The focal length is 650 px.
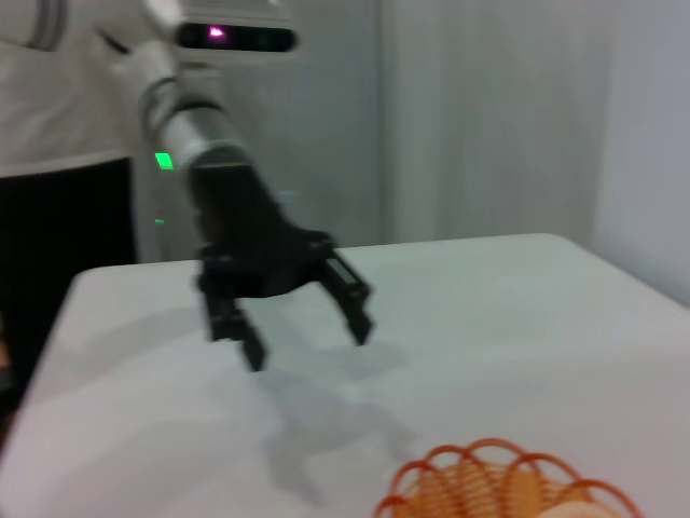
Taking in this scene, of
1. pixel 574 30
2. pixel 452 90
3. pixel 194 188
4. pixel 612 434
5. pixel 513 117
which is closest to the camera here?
pixel 194 188

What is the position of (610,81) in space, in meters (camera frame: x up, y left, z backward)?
(0.217, -0.313, -0.797)

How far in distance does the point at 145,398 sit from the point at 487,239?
0.504 meters

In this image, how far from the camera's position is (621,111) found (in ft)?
2.564

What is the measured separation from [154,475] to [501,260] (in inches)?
19.49

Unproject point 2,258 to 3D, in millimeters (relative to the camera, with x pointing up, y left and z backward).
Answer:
(3, 524, -988)

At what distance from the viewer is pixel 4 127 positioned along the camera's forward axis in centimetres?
90.4

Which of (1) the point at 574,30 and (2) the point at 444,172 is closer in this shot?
(1) the point at 574,30

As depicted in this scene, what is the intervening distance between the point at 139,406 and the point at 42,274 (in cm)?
63.4

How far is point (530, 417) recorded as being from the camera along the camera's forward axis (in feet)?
1.587

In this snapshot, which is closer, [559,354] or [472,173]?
[559,354]

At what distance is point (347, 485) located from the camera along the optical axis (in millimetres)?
410

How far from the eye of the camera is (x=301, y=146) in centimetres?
177.1

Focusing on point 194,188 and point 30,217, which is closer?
point 194,188

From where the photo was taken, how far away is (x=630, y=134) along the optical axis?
769mm

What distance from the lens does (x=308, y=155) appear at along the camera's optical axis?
5.865 ft

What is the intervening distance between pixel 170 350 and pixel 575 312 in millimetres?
388

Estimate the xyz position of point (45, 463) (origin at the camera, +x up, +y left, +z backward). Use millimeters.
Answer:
(-131, 198, -425)

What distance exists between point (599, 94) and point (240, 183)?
0.620 meters

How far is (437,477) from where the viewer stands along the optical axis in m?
0.364

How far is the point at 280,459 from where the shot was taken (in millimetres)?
433

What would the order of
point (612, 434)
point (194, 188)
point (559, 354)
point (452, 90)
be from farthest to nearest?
point (452, 90) > point (559, 354) > point (612, 434) > point (194, 188)

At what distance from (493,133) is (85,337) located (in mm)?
799
